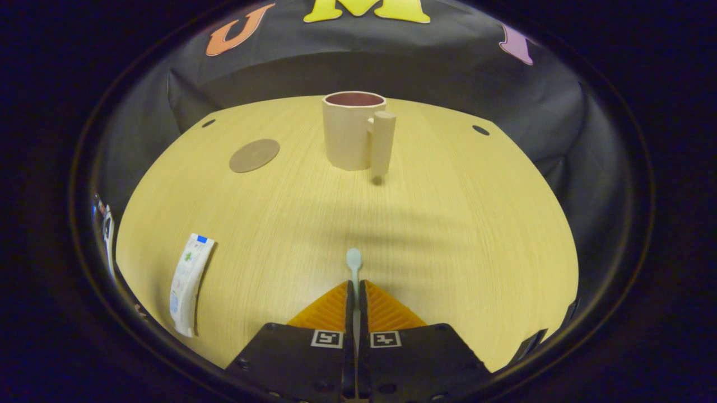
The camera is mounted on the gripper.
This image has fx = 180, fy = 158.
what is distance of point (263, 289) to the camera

133mm

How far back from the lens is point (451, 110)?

431mm

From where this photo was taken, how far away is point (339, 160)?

225mm

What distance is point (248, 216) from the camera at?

181mm

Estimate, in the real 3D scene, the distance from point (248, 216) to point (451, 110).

598mm

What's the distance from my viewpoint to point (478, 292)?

135mm

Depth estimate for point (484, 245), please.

169mm

